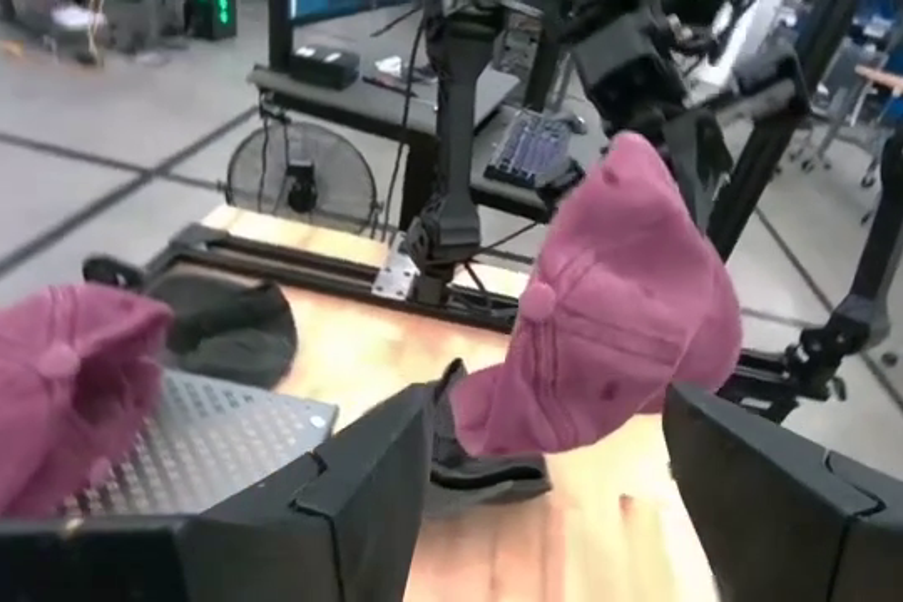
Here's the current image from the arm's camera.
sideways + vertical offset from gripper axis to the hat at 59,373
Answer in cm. Shift 24.6 centimetres left and 7.7 centimetres down.
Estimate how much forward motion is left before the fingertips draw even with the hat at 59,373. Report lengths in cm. About 16.1 centimetres along the axis.
